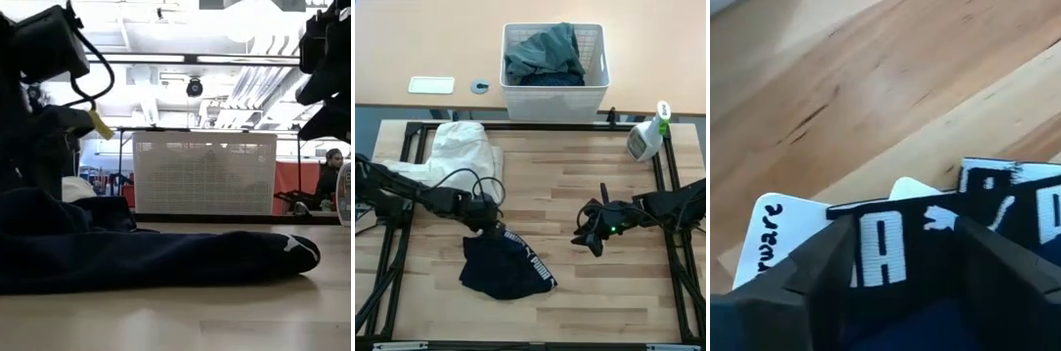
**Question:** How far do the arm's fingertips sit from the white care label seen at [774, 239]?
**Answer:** about 44 mm

